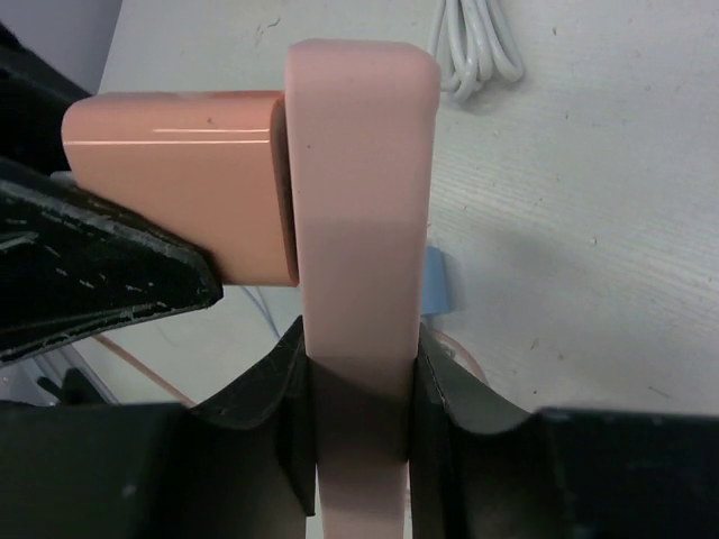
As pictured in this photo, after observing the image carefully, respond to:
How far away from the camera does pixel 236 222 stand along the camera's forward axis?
89mm

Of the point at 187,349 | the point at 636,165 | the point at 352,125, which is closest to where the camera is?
the point at 352,125

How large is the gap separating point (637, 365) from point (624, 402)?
2.1 cm

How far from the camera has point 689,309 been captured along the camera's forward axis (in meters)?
0.214

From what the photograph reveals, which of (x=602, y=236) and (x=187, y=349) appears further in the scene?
(x=187, y=349)

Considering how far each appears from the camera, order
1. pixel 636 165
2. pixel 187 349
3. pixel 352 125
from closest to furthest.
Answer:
pixel 352 125 → pixel 636 165 → pixel 187 349

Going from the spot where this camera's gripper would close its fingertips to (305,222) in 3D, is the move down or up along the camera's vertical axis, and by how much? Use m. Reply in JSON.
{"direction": "up", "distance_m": 0.028}

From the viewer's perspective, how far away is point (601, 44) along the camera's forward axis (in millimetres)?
245

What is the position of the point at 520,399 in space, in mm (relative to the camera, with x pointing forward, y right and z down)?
(255, 88, 71)

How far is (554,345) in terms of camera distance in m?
0.247

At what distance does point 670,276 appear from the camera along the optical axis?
0.718ft

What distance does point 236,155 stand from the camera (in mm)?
82

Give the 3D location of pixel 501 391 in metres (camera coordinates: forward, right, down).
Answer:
(0.261, 0.079, 0.068)

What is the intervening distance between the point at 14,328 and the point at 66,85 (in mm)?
65

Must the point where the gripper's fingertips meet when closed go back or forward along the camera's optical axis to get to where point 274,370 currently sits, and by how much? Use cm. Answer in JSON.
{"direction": "back", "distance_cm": 5.2}

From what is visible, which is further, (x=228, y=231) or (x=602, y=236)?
(x=602, y=236)

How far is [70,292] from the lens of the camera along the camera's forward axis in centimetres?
9.1

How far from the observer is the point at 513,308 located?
10.27 inches

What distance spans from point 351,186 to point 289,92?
1.9cm

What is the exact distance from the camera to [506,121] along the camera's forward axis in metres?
0.273

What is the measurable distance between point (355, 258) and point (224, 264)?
0.028 meters

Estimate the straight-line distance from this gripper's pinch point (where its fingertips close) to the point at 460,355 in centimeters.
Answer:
14.4

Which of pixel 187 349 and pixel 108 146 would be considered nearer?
pixel 108 146

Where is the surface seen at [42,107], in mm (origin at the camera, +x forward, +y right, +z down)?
(110, -82, -43)

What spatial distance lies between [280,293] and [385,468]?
265 mm

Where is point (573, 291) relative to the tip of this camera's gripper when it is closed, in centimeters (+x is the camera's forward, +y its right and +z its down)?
(9.4, 11.5, -1.0)

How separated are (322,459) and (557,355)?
0.175 metres
